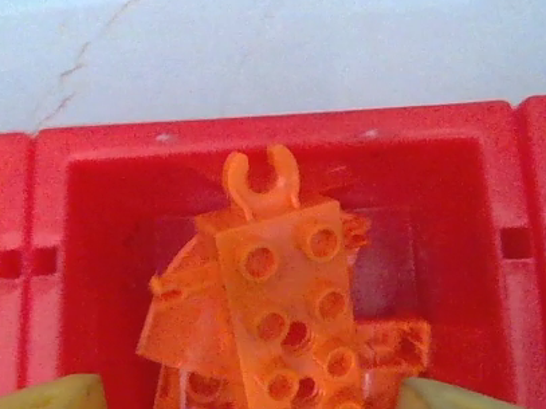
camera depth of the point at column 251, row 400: 12.8cm
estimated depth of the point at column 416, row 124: 12.8cm
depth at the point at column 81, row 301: 13.2cm
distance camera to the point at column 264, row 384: 12.6cm
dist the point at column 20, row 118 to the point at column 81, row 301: 12.0cm
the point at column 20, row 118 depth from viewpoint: 21.8cm
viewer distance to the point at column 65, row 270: 12.6cm
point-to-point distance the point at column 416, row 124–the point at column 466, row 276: 4.4cm
